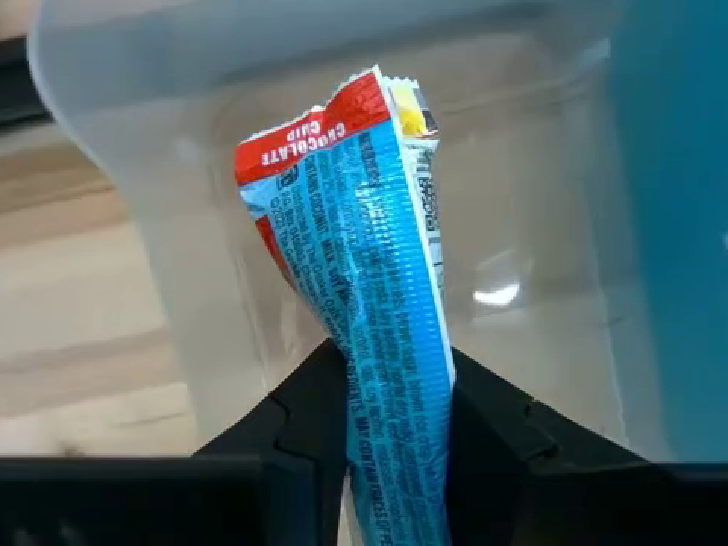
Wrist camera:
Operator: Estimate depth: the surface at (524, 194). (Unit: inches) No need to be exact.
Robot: 7 inches
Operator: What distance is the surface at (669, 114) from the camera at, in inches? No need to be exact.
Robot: 7 inches
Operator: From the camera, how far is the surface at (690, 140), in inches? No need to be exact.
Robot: 7 inches
